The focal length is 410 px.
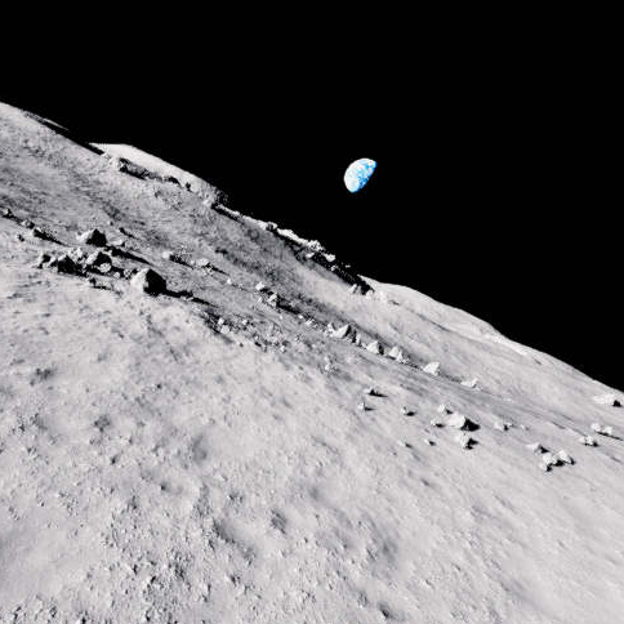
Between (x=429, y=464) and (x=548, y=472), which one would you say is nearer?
(x=429, y=464)

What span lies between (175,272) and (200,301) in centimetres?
1399

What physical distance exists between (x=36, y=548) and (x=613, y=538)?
11.5 metres

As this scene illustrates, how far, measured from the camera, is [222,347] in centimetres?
1578

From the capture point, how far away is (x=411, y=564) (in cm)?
685

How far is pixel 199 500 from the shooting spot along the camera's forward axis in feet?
23.1

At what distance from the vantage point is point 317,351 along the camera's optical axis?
20.2m

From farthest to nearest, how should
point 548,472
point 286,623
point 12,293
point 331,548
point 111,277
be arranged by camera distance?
point 111,277
point 12,293
point 548,472
point 331,548
point 286,623

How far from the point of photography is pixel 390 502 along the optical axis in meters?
8.49

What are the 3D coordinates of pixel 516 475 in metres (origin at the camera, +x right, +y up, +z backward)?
(5.88, -4.71, -11.18)

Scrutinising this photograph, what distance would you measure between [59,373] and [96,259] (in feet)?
53.5

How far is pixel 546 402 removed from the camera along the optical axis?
204 feet

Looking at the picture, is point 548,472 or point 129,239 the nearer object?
point 548,472

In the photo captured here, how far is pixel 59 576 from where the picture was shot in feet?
16.5

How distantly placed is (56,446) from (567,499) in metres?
12.1

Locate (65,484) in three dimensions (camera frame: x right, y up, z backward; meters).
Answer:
(-3.87, -2.73, -6.54)

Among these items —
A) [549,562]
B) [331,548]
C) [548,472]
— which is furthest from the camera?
[548,472]

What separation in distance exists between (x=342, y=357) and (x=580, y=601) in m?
14.1

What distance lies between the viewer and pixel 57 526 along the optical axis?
5.72m

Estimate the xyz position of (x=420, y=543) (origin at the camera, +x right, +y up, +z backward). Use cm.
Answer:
(209, -444, -745)

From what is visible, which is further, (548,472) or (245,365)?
(245,365)

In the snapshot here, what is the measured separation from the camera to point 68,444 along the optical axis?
7514 millimetres

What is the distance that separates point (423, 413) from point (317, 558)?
8997mm
